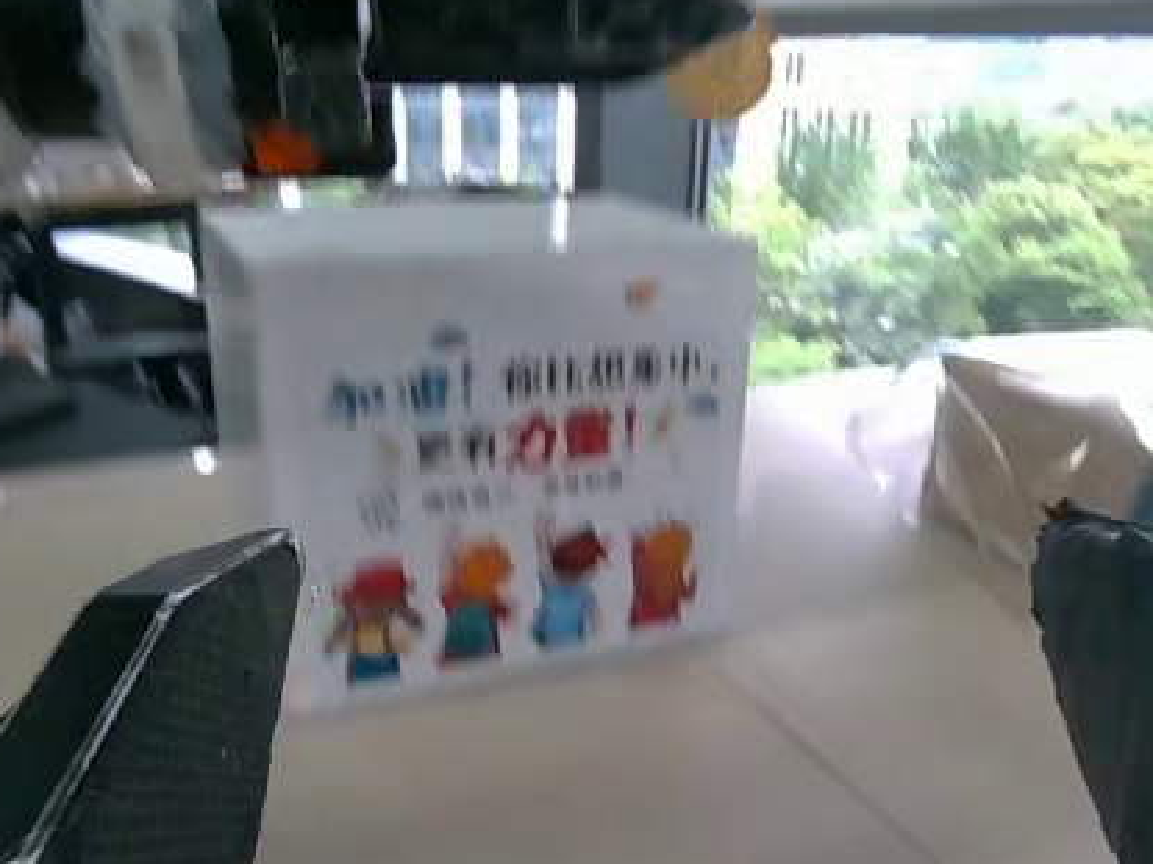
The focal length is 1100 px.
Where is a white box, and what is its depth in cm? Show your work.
Location: (490, 434)
Opposite edges: (261, 462), (744, 410)
Span in pixels = √((744 - 261)² + (462 - 410)²) = 486 px
Actual span ≈ 15.3 cm
Depth = focal length · actual span / span in pixels = 1100 · 15.3 / 486 = 34.6 cm
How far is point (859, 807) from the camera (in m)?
0.32
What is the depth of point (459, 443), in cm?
32.2
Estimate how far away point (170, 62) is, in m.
0.19
